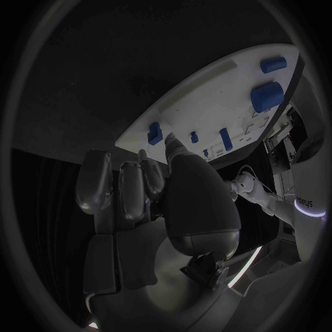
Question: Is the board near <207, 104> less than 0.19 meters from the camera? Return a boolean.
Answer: True

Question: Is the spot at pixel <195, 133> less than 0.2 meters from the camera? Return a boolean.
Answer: True

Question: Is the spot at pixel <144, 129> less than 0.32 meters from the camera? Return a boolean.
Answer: True

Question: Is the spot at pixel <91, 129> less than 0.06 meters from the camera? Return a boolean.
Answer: False

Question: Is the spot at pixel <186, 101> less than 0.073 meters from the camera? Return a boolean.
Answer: False

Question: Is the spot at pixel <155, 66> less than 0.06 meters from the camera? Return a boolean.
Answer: False

